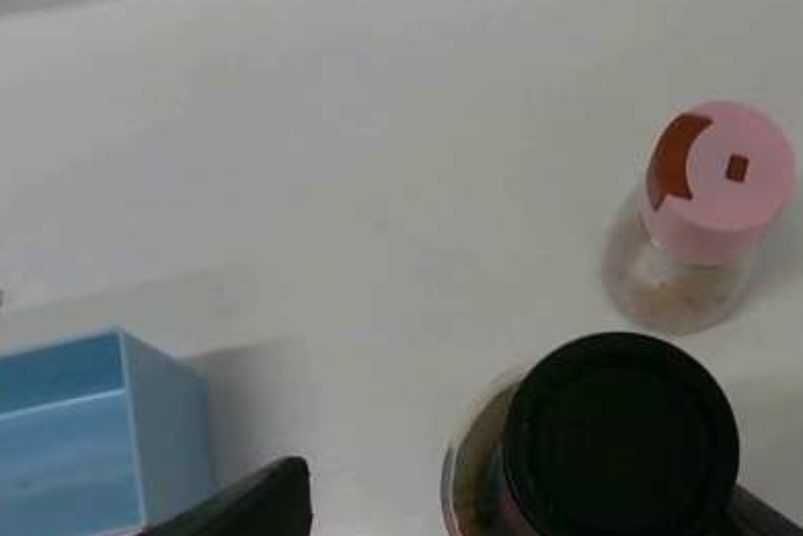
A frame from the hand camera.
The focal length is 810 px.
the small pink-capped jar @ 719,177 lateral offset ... right: 70mm
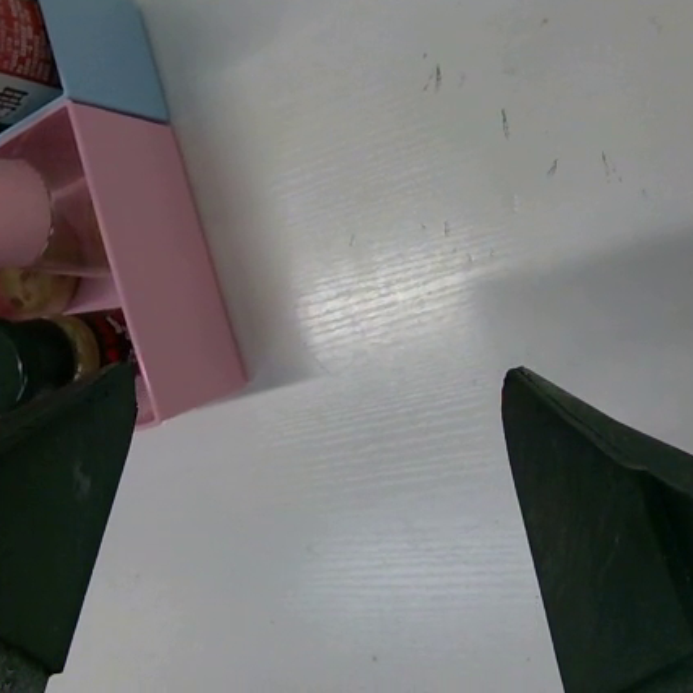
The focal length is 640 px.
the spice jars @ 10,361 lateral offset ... left: 127mm
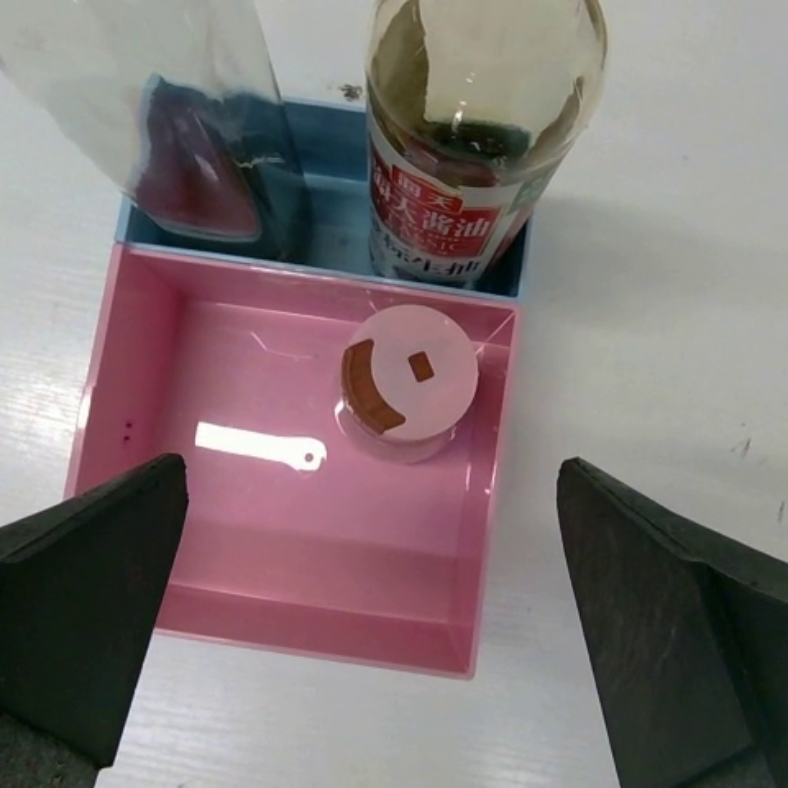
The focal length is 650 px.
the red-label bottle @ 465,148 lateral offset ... right: 24mm
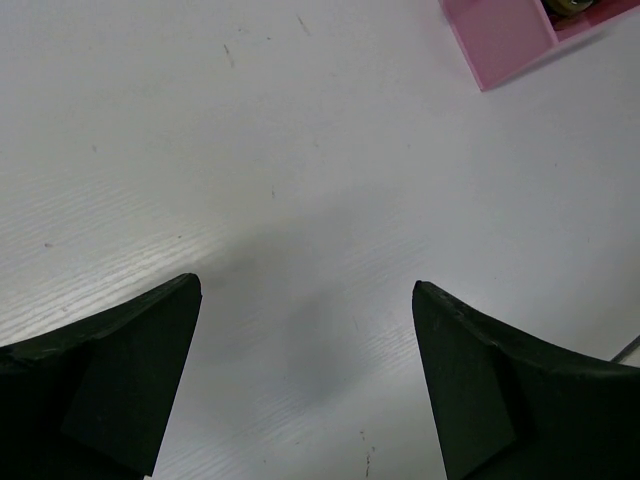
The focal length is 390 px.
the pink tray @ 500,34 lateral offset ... right: 147mm
